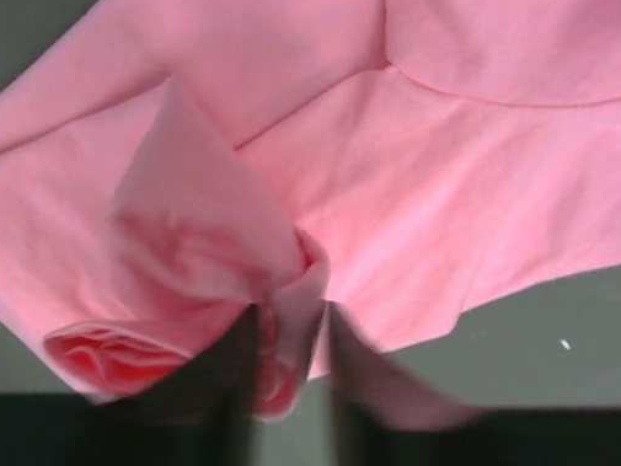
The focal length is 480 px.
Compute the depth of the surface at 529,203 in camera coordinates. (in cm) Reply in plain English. The surface at 529,203 sits 18.4 cm from the camera.
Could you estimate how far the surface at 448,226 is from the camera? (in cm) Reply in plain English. From the lens, the surface at 448,226 is about 18.8 cm away.
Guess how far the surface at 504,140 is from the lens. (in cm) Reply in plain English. From the viewpoint of this photo, the surface at 504,140 is 16.5 cm away.
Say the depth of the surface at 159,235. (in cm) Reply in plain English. Seen from the camera, the surface at 159,235 lies at a depth of 14.6 cm.
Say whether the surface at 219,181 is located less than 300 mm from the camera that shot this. Yes.
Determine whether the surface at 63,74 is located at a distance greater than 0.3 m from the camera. No.
